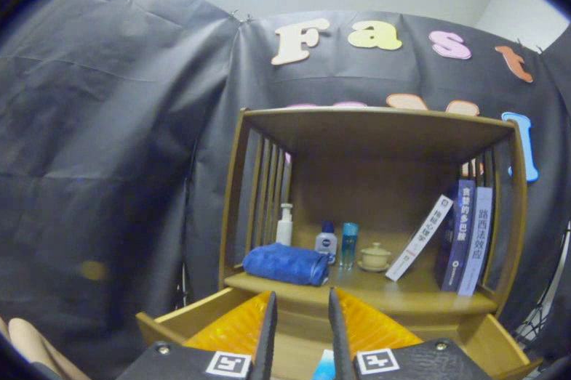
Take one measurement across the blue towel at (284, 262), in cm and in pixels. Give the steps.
Real size ≈ 16.4 cm
Edges: (246, 255), (327, 271)
Apparent size = √((327 − 246)² + (271 − 255)²) = 83 px
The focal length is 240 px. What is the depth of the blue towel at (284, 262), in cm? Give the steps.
Depth = focal length × real size ÷ apparent size = 240 × 16.4 ÷ 83 = 47.4 cm
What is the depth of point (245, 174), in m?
0.77
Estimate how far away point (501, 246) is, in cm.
56.3
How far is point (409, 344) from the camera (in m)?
0.07
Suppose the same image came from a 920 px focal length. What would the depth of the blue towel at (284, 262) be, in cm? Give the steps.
Depth = focal length × real size ÷ apparent size = 920 × 16.4 ÷ 83 = 181.8 cm
